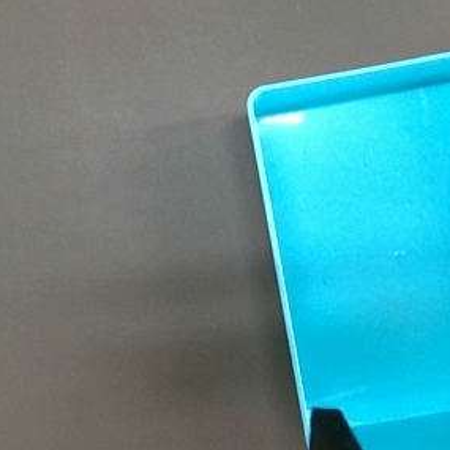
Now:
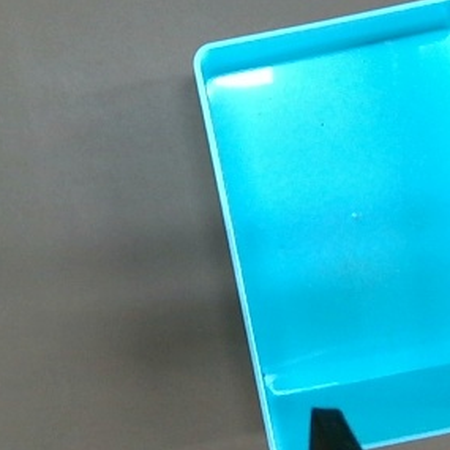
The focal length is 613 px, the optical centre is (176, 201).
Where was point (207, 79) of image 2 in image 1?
[259, 119]
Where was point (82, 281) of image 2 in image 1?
[130, 311]
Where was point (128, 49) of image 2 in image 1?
[180, 90]
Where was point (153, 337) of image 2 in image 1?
[197, 368]
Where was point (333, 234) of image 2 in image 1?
[376, 272]
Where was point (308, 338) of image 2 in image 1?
[350, 374]
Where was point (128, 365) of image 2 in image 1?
[172, 395]
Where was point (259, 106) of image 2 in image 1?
[305, 146]
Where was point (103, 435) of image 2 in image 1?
out of view
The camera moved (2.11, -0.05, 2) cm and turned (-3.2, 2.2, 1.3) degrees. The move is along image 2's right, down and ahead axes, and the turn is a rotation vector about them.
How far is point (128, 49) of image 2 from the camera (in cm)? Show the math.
Same point in image 1: (180, 90)
Lens distortion: small
Without the rotation = (180, 90) rotated by (3.2, -2.2, -1.3) degrees = (153, 54)
Shift in x = 153 - 128 = 25 px
Pixels from centre = 153 - 176 = -23 px
Depth = (focal length × move right - pixels from centre × move ahead) / shift = (613 × 2.11 - (-23) × 2) / 25 = (1293.43 - (-46)) / 25 = 1339.43 / 25 = 53.6 cm
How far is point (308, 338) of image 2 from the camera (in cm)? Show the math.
Same point in image 1: (350, 374)
Lens distortion: small
Without the rotation = (350, 374) rotated by (3.2, -2.2, -1.3) degrees = (326, 332)
Shift in x = 326 - 308 = 18 px
Pixels from centre = 326 - 176 = 150 px
Depth = (focal length × move right - pixels from centre × move ahead) / shift = (613 × 2.11 - 150 × 2) / 18 = (1293.43 - 300) / 18 = 993.43 / 18 = 55.2 cm
